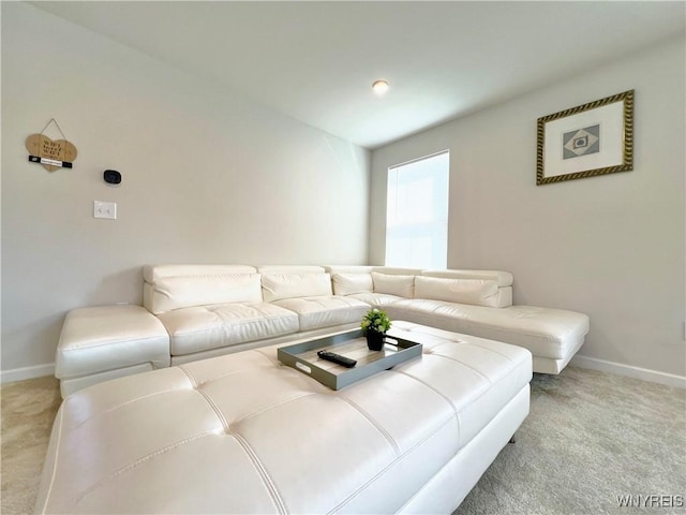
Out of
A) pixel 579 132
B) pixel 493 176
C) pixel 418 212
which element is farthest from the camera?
pixel 418 212

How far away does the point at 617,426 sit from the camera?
1.44 metres

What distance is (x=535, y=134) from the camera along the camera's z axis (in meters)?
2.58

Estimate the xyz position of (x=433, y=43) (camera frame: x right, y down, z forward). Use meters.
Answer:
(0.67, -1.58, 2.01)

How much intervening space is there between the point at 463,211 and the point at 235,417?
3.02m

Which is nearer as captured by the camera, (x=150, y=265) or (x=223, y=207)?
(x=150, y=265)

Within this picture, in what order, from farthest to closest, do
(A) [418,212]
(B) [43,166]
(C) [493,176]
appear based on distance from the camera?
(A) [418,212] > (C) [493,176] > (B) [43,166]

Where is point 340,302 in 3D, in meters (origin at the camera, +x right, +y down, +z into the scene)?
(-0.03, 0.42, 2.54)

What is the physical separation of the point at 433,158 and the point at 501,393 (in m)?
3.01

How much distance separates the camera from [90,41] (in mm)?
2029

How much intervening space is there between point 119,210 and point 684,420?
12.9ft

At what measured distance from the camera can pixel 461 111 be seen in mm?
2930

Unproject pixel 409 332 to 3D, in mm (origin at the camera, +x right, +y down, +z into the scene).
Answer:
(391, 434, 1583)

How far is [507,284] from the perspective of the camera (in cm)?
259

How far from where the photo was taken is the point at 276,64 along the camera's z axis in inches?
90.5

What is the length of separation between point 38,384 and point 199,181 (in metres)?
1.84

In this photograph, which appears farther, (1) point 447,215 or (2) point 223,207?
(1) point 447,215

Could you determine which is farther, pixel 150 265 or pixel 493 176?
pixel 493 176

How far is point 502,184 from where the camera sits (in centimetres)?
279

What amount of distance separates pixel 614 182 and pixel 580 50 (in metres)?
1.05

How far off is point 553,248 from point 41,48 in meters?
4.25

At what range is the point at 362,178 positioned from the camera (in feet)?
13.2

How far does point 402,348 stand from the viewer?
1261 millimetres
